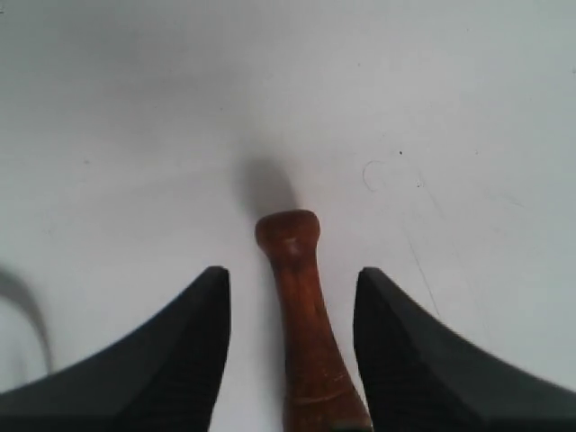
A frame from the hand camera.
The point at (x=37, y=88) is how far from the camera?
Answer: About 181 mm
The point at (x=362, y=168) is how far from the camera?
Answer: About 189 mm
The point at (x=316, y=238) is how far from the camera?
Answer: About 166 mm
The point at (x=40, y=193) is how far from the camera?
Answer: About 175 mm
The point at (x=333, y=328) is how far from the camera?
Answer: About 179 mm
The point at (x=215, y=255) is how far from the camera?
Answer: About 179 mm
